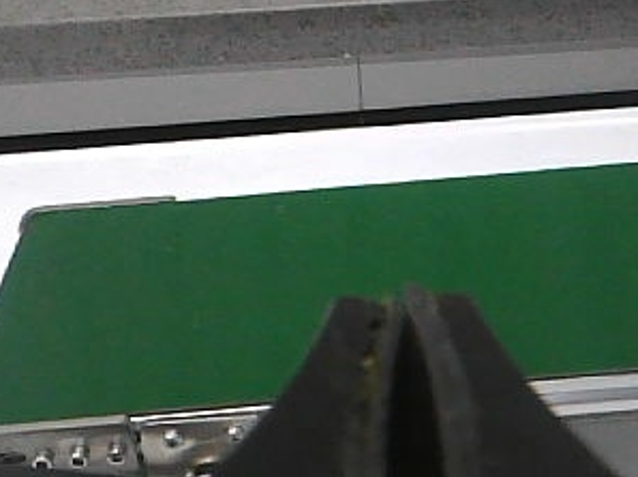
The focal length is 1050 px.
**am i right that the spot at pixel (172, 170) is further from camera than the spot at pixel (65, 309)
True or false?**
true

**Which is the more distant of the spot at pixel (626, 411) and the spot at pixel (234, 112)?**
spot at pixel (234, 112)

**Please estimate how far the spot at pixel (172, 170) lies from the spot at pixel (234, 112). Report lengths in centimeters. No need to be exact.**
6

